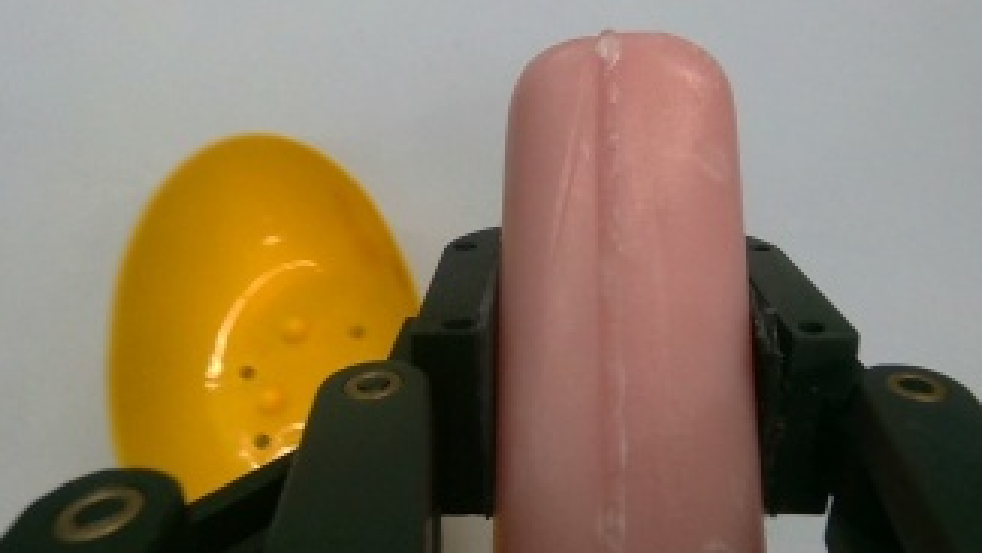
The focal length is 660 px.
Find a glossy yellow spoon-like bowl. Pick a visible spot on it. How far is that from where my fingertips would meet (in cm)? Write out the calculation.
Where the fingertips would meet: at (594, 271), depth ≈ 10.8 cm
Glossy yellow spoon-like bowl: at (249, 330), depth ≈ 18.3 cm
Ahead = object depth - fingertip depth = 18.3 - 10.8 = 7.5 cm
Right of the fingertips ≈ -9.3 cm
Down from the fingertips ≈ 1.3 cm
Distance = √(ahead² + right² + down²) = √(7.5² + (-9.3)² + 1.3²) = 12.0 cm
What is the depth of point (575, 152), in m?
0.09
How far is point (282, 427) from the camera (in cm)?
17.8
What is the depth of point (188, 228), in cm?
17.1
